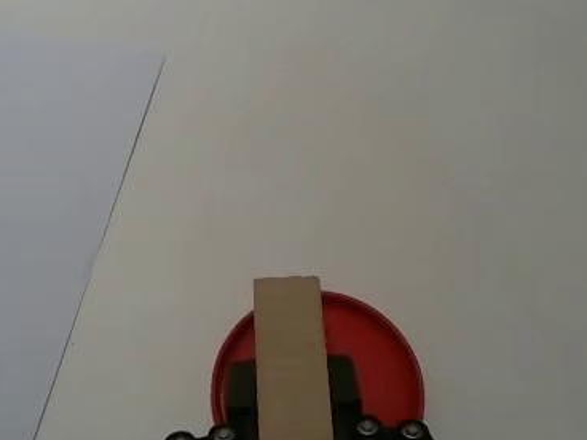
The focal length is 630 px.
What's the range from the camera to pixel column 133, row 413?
19.3cm.
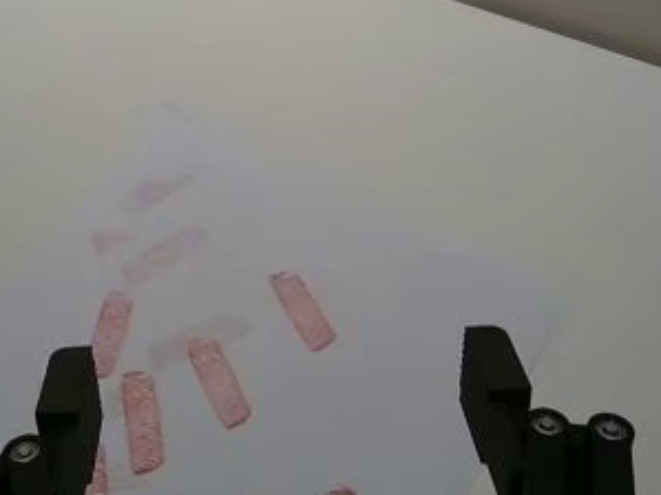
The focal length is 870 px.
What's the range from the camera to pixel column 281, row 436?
32.7cm.
